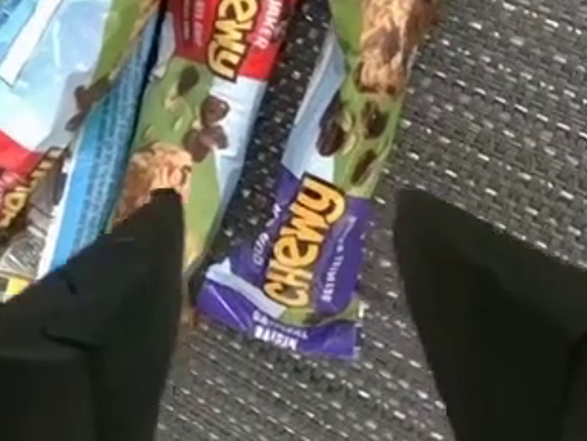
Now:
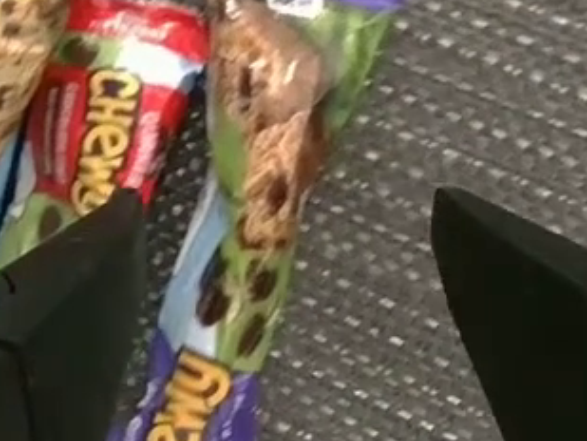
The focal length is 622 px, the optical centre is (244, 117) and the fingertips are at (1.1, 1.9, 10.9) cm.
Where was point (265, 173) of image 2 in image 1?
[380, 27]
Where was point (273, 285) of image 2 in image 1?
[384, 126]
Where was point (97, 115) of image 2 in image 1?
out of view
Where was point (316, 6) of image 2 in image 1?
out of view
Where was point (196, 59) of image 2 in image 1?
out of view
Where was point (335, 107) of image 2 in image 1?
out of view
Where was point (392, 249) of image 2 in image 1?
[490, 110]
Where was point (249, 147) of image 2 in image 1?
[366, 5]
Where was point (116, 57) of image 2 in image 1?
out of view
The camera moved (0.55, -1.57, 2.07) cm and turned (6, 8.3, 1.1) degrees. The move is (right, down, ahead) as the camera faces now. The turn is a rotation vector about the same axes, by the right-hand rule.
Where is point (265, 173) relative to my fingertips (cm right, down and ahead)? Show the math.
Match in image 1: (380, 27)
Lens distortion: small
With the camera's turn undone = (380, 27) rotated by (-6, -8.3, -1.1) degrees = (286, 92)
Disparity in y = 92 - 173 = -81 px
Pixels from centre = 92 - 117 = -25 px
Depth = (focal length × move down - pixels from centre × move ahead) / disparity = (622 × (-1.57) - (-25) × 2.07) / (-81) = (-976.54 - (-51.75)) / (-81) = -924.79 / (-81) = 11.4 cm
Right of the camera = (x - centre x) × depth / focal length = (265 - 244) × 11.4 / 622 = 0.4 cm
Down from the camera = (y - centre y) × depth / focal length = (173 - 117) × 11.4 / 622 = 1.0 cm
Offset = (right, down, depth) - fingertips = (0.4, 1.0, 11.4) - (1.1, 1.9, 10.9) = (-0.7, -0.9, 0.5) cm
Between the fingers? maybe
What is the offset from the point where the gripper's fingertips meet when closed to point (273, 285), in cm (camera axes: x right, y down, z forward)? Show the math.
Match in image 1: (384, 126)
Lens distortion: small
With the camera's turn undone = (384, 126) rotated by (-6, -8.3, -1.1) degrees = (293, 189)
Disparity in y = 189 - 285 = -96 px
Pixels from centre = 189 - 117 = 72 px
Depth = (focal length × move down - pixels from centre × move ahead) / disparity = (622 × (-1.57) - 72 × 2.07) / (-96) = (-976.54 - 149.04) / (-96) = -1125.58 / (-96) = 11.7 cm
Right of the camera = (x - centre x) × depth / focal length = (273 - 244) × 11.7 / 622 = 0.5 cm
Down from the camera = (y - centre y) × depth / focal length = (285 - 117) × 11.7 / 622 = 3.2 cm
Offset = (right, down, depth) - fingertips = (0.5, 3.2, 11.7) - (1.1, 1.9, 10.9) = (-0.6, 1.3, 0.8) cm
Between the fingers? maybe
